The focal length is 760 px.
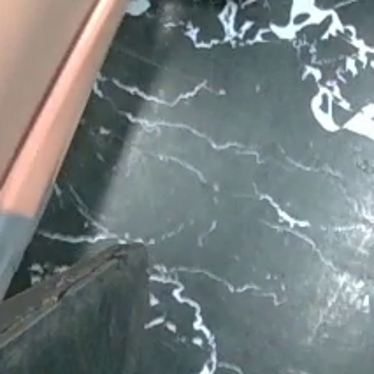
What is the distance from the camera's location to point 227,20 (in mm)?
386

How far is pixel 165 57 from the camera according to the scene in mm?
384

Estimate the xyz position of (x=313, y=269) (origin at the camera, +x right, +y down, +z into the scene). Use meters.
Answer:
(0.064, 0.042, 0.382)

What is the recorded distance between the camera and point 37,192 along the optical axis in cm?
25.0

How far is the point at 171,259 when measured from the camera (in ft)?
1.245

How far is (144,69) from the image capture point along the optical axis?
1.256 ft

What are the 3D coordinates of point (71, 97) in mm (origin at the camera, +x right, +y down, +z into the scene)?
(-33, -27, 246)

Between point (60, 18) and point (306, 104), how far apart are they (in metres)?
0.197

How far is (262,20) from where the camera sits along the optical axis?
0.387 metres

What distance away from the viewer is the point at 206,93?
1.260 ft

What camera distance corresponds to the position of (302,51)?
15.23 inches

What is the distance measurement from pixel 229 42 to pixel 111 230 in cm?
10.8

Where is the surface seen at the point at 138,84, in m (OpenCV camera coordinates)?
(-0.022, -0.049, 0.382)

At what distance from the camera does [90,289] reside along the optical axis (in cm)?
12.9

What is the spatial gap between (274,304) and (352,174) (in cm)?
7.7
